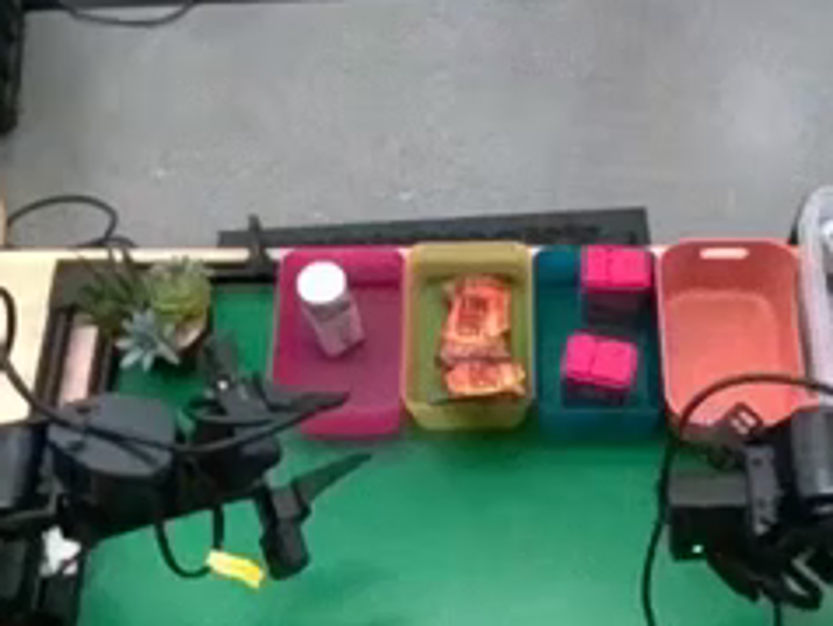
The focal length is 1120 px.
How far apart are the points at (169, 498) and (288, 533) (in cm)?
8.5
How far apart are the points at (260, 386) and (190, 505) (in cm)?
10.2
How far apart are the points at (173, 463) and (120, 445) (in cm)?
8.2
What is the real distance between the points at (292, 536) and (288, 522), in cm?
1.0
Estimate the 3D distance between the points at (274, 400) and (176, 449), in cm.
7.8
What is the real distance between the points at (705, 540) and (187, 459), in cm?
36.7
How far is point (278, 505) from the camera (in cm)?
79.1
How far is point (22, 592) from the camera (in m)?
0.92
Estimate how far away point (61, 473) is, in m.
0.73
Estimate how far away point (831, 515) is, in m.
0.71
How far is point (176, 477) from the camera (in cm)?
76.9
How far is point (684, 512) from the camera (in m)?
0.78
